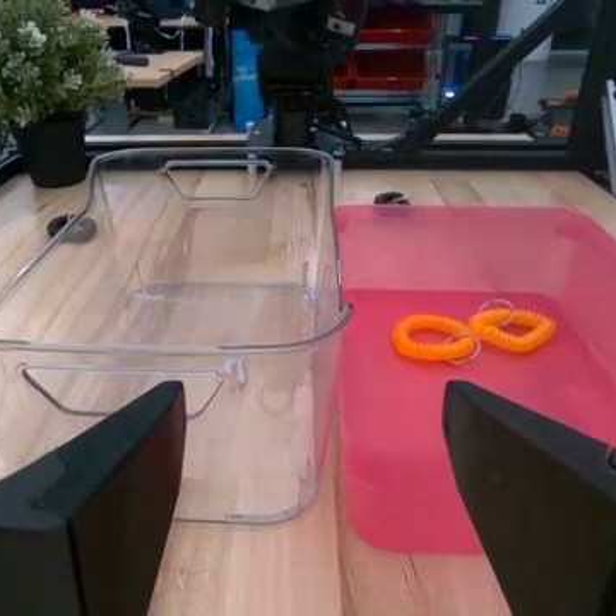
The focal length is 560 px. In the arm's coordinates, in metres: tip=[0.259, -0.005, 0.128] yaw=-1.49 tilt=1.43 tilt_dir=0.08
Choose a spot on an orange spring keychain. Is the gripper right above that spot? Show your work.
Orange spring keychain: pixel (459, 349)
Spot straight below the gripper: below the picture
Error right in the picture ≈ 0.115 m
Error up in the picture ≈ 0.224 m
Picture right, in the arm's axes = (cos(yaw), sin(yaw)) = (cos(-1.49), sin(-1.49)) = (0.081, -0.997)
Picture up, in the arm's axes = (-sin(yaw), cos(yaw)) = (0.997, 0.081)
Move = error right × picture right + error up × picture up = 0.115 × (0.081, -0.997) + 0.224 × (0.997, 0.081) = (0.233, -0.097) m
New position = tip + move = (0.259, -0.005) + (0.233, -0.097) = (0.492, -0.102) m
Distance to move = √(0.233² + (-0.097)²) = 0.252 m
Lined up (within 0.02 m)? 0.252 ≥ 0.02, so no
